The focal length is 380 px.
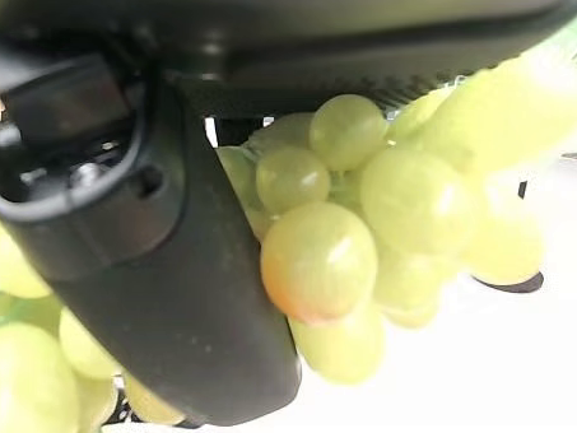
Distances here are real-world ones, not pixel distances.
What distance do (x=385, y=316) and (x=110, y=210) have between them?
69 millimetres

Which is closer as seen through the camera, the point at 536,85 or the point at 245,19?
the point at 245,19

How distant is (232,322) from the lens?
0.260ft

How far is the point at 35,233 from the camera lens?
2.08 inches

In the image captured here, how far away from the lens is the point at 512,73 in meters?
0.073

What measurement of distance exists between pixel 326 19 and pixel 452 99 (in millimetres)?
41

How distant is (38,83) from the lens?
1.91 inches

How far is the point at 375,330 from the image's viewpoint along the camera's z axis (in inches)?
3.48

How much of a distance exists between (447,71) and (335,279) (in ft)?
0.135

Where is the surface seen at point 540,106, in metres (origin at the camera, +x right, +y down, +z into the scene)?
(0.046, -0.020, 0.075)

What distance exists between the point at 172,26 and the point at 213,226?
32 millimetres

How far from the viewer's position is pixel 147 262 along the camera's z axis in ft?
0.202

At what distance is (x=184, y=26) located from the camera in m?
0.052

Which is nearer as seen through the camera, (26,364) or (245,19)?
(245,19)

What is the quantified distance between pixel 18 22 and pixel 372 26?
0.156ft

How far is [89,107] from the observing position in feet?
0.171

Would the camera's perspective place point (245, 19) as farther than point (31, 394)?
No

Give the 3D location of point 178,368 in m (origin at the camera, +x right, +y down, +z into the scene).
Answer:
(-0.024, 0.034, 0.083)

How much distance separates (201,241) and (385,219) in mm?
39

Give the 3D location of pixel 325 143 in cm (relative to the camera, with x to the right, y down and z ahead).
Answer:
(0.8, -1.7, 8.6)

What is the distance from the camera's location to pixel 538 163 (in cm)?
8.4
